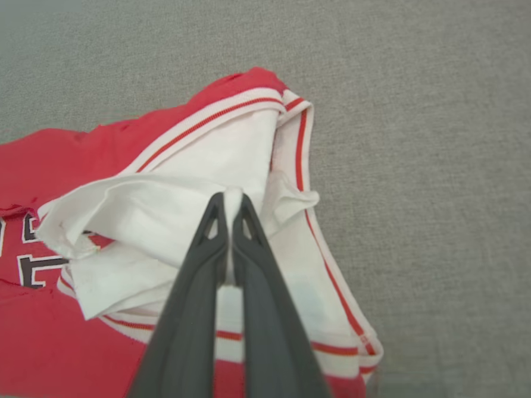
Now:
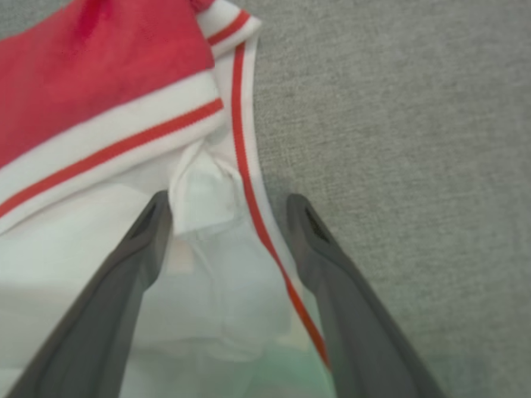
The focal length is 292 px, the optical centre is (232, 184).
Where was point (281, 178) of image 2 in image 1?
[324, 200]
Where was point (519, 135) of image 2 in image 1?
[482, 187]
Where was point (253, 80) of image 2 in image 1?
[310, 143]
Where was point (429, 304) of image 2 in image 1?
[421, 293]
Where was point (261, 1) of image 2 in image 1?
[317, 101]
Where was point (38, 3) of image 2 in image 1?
[185, 92]
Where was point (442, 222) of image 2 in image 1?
[429, 237]
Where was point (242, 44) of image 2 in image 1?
[305, 123]
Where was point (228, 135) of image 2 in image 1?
[292, 173]
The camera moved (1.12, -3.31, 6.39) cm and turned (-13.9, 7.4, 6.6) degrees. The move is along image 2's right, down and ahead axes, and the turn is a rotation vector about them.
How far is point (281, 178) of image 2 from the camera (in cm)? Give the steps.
Same point in image 1: (324, 200)
Lens distortion: small
Corrected for the turn = (324, 200) rotated by (13.9, -7.4, -6.6) degrees = (282, 121)
Disparity in y = 121 - 178 = -57 px
Pixels from centre = 121 - 184 = -63 px
Depth = (focal length * move down - pixels from centre * move ahead) / disparity = (292 * (-3.31) - (-63) * 6.39) / (-57) = (-966.52 - (-402.57)) / (-57) = -563.95 / (-57) = 9.9 cm
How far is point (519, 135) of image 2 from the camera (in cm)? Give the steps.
Same point in image 1: (482, 187)
Lens distortion: too large to triangulate
Depth by eye: about 9.5 cm
